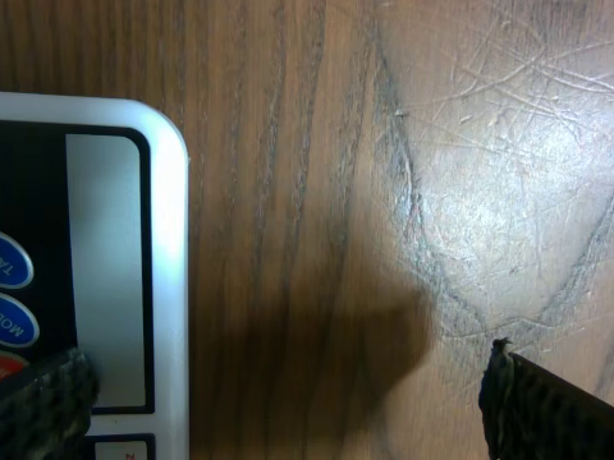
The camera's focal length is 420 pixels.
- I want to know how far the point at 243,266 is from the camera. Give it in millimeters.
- 108 mm
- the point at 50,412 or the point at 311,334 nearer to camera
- the point at 50,412
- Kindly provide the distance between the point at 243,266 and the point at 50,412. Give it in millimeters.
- 52 mm
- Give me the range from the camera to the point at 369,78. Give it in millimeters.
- 101 mm
